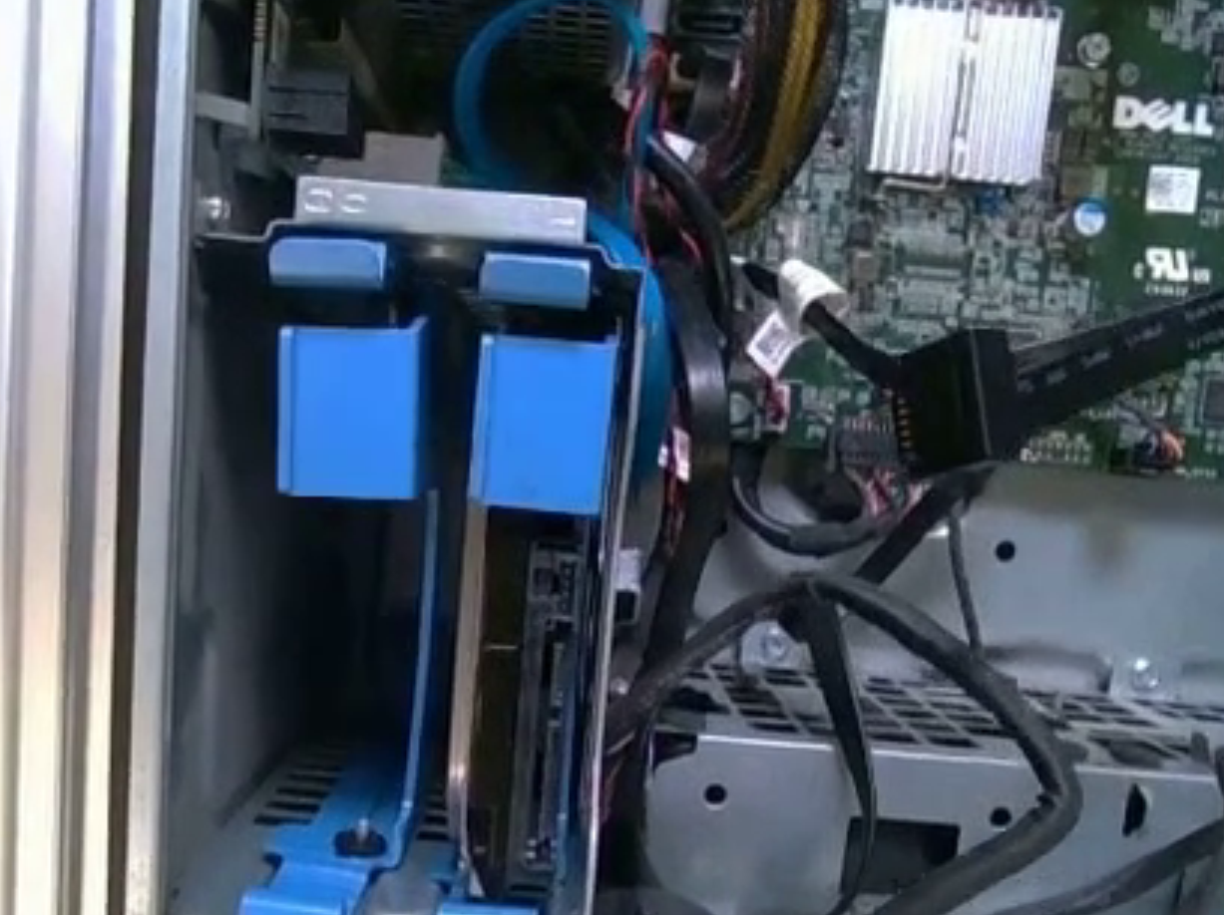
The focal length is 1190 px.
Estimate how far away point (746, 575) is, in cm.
33.3
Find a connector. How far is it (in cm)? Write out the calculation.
Position in the image: (953, 390)
Opposite edges: (942, 341), (969, 464)
Span in pixels = √((969 - 942)² + (464 - 341)²) = 126 px
Physical span ≈ 1.3 cm
Distance = focal length · physical span / span in pixels = 1190 · 1.3 / 126 = 12.3 cm
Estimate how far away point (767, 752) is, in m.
0.248
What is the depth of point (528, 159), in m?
0.250
